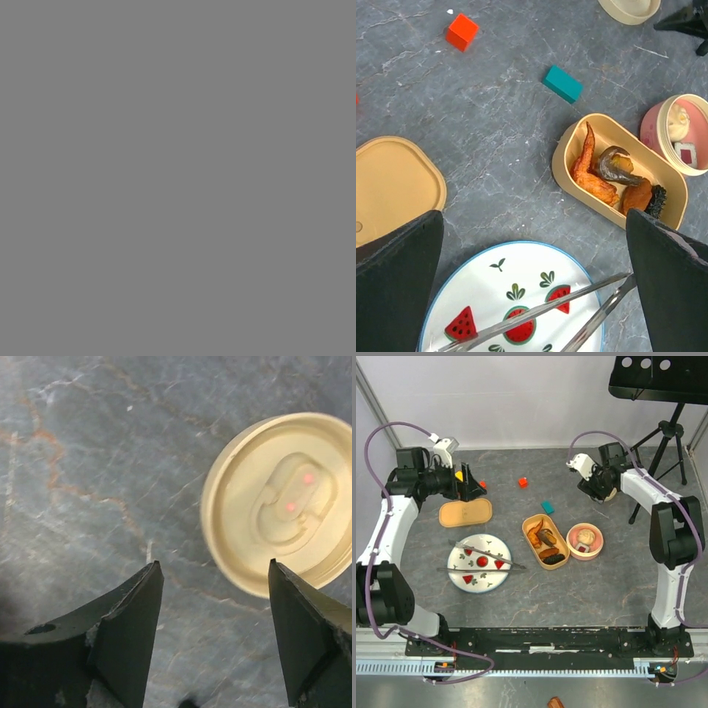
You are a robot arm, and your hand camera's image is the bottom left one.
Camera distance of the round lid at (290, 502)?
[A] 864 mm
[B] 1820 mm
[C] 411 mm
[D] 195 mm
D
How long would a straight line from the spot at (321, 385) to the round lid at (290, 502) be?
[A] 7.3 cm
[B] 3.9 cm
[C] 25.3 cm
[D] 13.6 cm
A
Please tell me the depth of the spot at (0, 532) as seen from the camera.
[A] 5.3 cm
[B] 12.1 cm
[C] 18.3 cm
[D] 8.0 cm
C
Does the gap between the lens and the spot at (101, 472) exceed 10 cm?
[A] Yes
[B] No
A
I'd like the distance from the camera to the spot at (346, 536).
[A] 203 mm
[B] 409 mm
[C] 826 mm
A
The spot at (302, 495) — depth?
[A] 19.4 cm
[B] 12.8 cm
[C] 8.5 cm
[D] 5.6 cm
A
